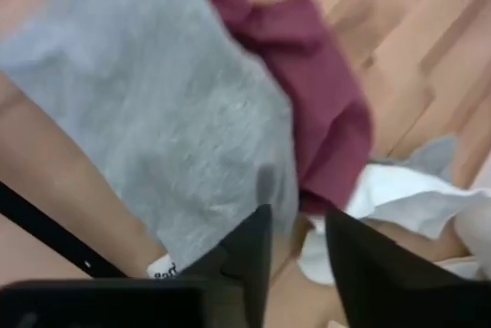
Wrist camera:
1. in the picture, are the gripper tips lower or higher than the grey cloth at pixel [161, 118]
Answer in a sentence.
In the picture, the gripper tips appear lower than the grey cloth at pixel [161, 118].
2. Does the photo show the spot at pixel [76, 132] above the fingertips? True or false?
True.
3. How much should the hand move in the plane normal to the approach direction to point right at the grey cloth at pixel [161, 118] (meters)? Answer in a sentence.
You'd move 0.08m left and 0.02m up.
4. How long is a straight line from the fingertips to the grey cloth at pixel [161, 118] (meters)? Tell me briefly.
Roughly 0.11m.
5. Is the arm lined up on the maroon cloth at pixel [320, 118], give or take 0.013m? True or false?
false
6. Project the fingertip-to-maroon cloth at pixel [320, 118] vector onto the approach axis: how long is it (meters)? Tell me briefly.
Close to 0.10m.
